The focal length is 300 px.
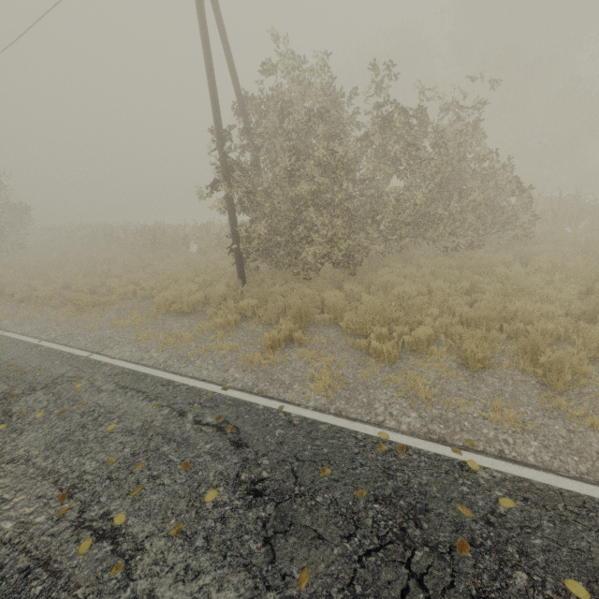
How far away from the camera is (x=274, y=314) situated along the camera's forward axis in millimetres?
8023

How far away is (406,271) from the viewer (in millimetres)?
9805

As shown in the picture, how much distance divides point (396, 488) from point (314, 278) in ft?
24.7

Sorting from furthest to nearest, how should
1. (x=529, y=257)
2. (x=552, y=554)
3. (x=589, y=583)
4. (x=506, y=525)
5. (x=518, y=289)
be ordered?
(x=529, y=257) > (x=518, y=289) > (x=506, y=525) > (x=552, y=554) > (x=589, y=583)

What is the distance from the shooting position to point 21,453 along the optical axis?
443cm

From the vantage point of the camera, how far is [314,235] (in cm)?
939

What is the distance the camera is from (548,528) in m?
2.90

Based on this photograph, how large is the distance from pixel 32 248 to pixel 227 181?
1084 inches

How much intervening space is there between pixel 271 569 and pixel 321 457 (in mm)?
1320

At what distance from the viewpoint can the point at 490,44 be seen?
84.1ft

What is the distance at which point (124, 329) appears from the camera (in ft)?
28.9

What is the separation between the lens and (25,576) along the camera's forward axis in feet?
9.62

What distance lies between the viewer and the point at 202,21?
8.16m

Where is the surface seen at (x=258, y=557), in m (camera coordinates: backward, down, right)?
(-2.88, 2.48, -0.39)

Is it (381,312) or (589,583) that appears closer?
(589,583)

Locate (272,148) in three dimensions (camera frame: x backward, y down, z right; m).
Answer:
(-10.17, -5.13, -0.91)

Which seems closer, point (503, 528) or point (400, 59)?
point (503, 528)

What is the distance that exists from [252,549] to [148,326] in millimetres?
7341

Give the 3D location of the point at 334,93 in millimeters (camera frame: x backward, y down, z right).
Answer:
(-10383, -7154, 1217)

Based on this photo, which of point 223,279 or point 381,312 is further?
point 223,279

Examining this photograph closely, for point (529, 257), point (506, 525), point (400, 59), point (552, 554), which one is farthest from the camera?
point (400, 59)

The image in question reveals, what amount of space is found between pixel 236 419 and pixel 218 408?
0.47 m

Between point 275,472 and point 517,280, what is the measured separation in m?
8.16
